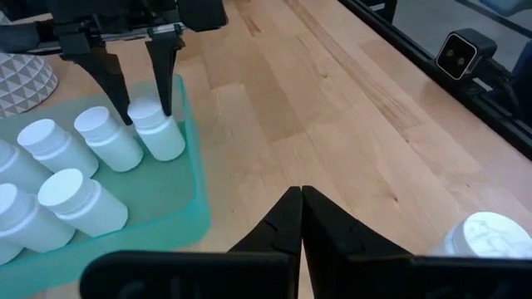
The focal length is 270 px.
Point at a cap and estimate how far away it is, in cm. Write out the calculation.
Pixel: (145, 110)
Edges: (139, 97), (153, 126)
Apparent size = √((153 - 139)² + (126 - 97)²) = 32 px
Real size ≈ 3.4 cm
Depth = focal length · real size / apparent size = 270 · 3.4 / 32 = 28.7 cm
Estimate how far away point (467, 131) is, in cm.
29.4
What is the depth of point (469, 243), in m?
0.157
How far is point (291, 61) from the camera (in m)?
0.410
